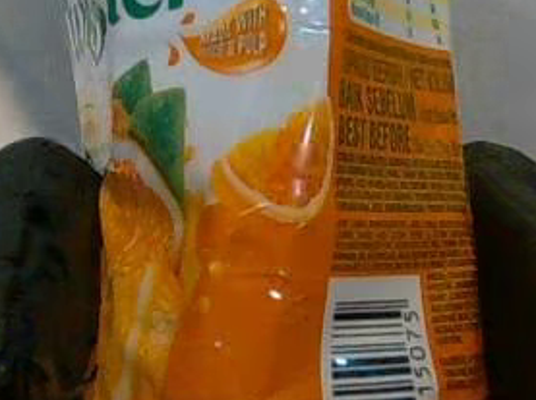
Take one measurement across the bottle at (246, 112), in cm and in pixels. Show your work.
Real size: about 4.1 cm
Endpoints: (78, 119), (455, 105)
Size in pixels = sqrt((455 - 78)^2 + (119 - 105)^2) = 377 px
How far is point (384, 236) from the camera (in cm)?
7.3
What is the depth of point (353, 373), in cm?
6.9
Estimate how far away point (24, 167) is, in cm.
8.5
